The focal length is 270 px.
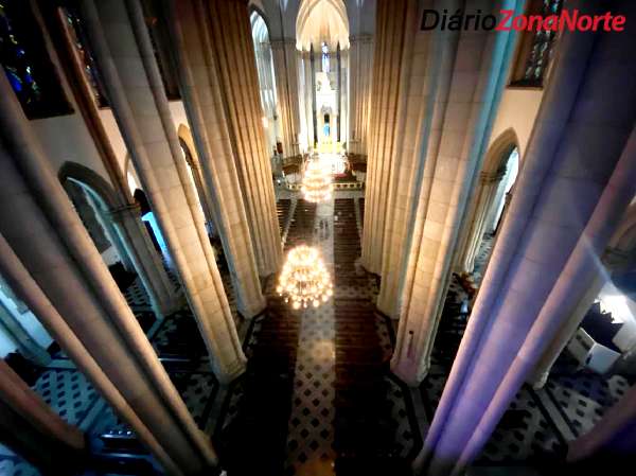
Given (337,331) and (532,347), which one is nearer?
(532,347)

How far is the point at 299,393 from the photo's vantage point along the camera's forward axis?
7078mm

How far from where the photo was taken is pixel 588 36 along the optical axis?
203 cm

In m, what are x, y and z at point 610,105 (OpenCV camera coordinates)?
(2.22, -1.01, 2.09)

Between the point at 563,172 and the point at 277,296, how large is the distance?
902 cm

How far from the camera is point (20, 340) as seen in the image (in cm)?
787

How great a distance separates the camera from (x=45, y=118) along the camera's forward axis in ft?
20.9

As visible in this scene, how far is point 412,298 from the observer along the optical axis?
5867 millimetres

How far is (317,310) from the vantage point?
377 inches

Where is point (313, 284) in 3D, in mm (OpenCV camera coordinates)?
(-125, 1223, 7191)

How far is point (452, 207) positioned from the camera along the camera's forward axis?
15.2 feet

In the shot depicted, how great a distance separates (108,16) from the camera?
3.88 metres

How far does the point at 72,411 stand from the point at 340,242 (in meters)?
10.7

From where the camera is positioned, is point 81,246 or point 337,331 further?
point 337,331

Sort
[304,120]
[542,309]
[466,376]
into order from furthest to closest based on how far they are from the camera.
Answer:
1. [304,120]
2. [466,376]
3. [542,309]

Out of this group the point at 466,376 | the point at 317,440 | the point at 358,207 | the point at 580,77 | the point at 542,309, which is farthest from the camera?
the point at 358,207

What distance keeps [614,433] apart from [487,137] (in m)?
5.40

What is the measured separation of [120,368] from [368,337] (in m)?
6.58

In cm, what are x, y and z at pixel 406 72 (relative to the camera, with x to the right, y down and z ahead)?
(205, -383, 635)

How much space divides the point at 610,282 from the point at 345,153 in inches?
927

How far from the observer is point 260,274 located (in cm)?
1103

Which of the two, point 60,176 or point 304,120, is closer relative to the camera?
point 60,176

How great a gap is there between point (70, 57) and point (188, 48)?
3638mm
